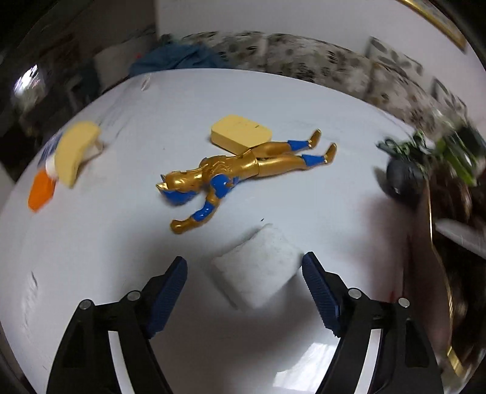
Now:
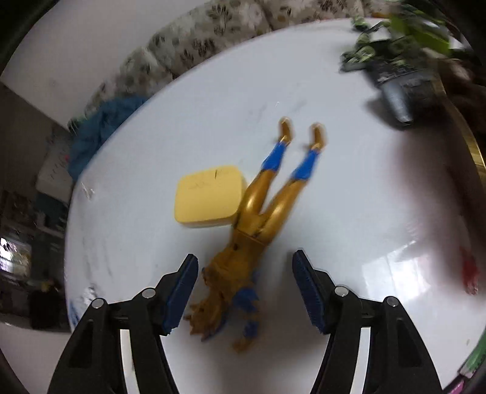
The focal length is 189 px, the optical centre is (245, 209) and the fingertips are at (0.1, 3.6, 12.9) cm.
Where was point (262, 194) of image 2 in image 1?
[277, 150]
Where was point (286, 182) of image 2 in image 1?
[295, 155]
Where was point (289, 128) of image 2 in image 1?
[316, 139]
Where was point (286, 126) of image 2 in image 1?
[316, 136]
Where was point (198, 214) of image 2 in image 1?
[228, 134]
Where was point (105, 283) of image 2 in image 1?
[106, 139]
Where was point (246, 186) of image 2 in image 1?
[271, 141]
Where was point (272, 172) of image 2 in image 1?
[290, 148]
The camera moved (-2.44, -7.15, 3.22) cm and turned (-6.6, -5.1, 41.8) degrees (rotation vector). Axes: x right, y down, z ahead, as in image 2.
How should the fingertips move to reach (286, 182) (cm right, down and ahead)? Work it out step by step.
Same point in image 1: (295, 155)
Lens distortion: small
Without the rotation = (295, 155) rotated by (6.6, 5.1, -41.8) degrees = (254, 104)
Disparity in y = 104 - 182 = -78 px
Pixels from centre = 104 - 209 = -105 px
Depth = (focal length * move down - pixels from centre * move ahead) / disparity = (189 * (-7.15) - (-105) * 3.22) / (-78) = (-1351.35 - (-338.1)) / (-78) = -1013.25 / (-78) = 13.0 cm
Right of the camera = (x - centre x) * depth / focal length = (286 - 245) * 13.0 / 189 = 2.8 cm
Down from the camera = (y - centre y) * depth / focal length = (182 - 209) * 13.0 / 189 = -1.9 cm
Offset = (right, down, depth) - fingertips = (2.8, -1.9, 13.0) - (0.1, 3.6, 12.9) = (2.7, -5.5, 0.1) cm
Between the fingers? no
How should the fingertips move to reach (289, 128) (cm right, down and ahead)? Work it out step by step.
Same point in image 1: (316, 139)
Lens distortion: too large to triangulate
Depth: about 15.8 cm
Right of the camera: about 4.0 cm
Down from the camera: about -7.4 cm
Offset = (right, down, depth) - fingertips = (4.0, -7.4, 15.8) - (0.1, 3.6, 12.9) = (3.9, -11.0, 2.9) cm
Between the fingers? no
